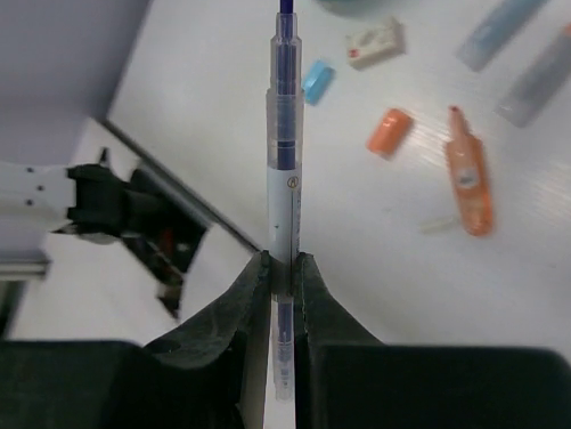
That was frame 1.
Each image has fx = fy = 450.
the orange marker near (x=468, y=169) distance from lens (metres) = 0.359
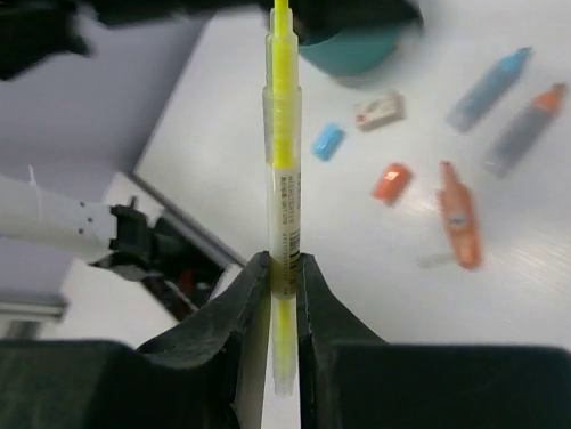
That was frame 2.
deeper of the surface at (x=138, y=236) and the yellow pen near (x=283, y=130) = surface at (x=138, y=236)
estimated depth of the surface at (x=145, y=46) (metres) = 0.825
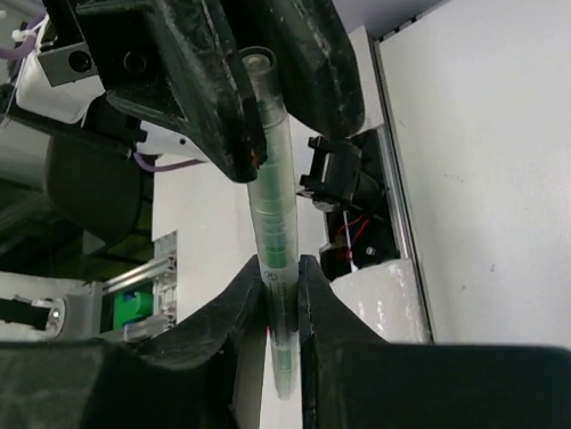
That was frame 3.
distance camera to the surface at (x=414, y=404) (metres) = 0.032
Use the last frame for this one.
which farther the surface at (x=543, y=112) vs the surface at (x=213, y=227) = surface at (x=213, y=227)
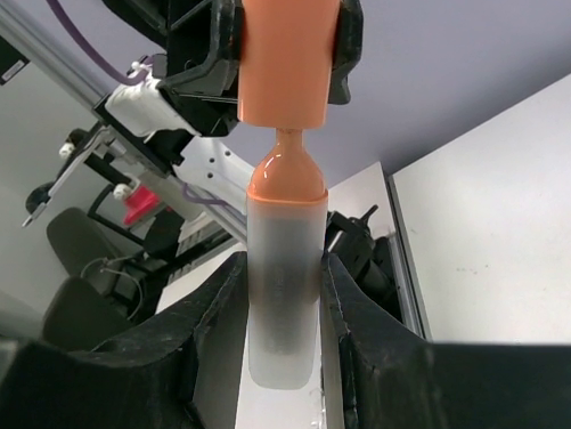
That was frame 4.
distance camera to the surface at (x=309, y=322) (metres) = 0.152
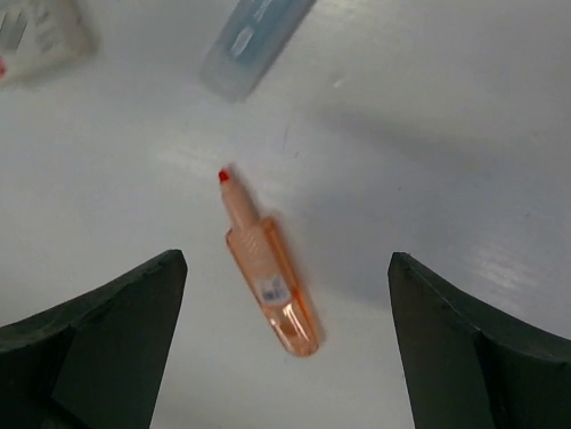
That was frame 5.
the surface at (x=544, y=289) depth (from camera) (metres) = 0.210
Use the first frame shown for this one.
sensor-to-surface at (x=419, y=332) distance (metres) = 0.385
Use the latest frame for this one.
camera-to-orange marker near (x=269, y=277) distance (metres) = 0.232
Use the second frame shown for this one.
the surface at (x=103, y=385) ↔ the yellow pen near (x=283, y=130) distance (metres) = 0.088
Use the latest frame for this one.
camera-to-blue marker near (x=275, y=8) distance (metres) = 0.183
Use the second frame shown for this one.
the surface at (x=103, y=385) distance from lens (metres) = 0.033
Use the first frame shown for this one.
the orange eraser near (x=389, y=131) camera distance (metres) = 0.409
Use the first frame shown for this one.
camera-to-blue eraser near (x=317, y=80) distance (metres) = 0.472
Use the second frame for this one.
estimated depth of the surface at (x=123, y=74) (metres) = 0.820
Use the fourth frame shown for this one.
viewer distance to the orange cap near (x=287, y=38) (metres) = 0.108
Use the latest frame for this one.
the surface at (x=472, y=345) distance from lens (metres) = 0.077
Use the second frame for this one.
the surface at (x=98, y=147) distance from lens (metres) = 0.845
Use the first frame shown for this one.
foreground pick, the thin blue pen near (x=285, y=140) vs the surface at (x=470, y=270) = thin blue pen near (x=285, y=140)
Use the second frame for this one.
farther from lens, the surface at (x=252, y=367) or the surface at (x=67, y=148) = surface at (x=67, y=148)
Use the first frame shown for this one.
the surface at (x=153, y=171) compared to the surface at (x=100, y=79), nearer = surface at (x=153, y=171)
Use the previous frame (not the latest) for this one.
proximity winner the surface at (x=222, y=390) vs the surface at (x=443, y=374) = surface at (x=443, y=374)
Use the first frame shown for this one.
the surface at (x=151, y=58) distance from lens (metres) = 0.707
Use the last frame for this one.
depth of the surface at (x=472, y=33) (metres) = 0.175
